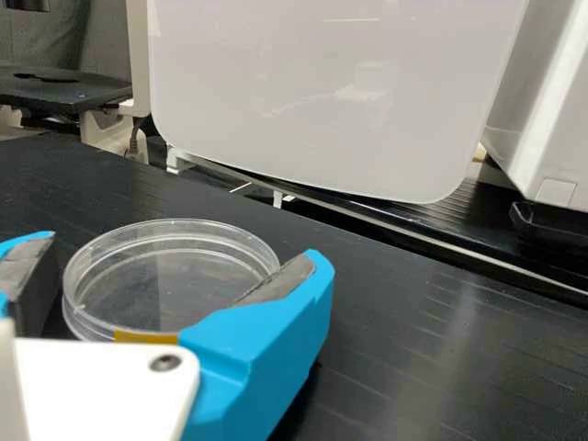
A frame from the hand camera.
- the surface at column 586, row 254 distance from viewpoint: 24.4 centimeters
- the surface at column 575, row 96 depth value: 22.1 centimeters
- the surface at column 585, row 171 depth estimate: 23.2 centimeters
- measured depth of the surface at column 573, row 278: 23.2 centimeters
- the surface at column 571, row 97 ↔ the surface at column 545, row 243 distance: 8.4 centimeters
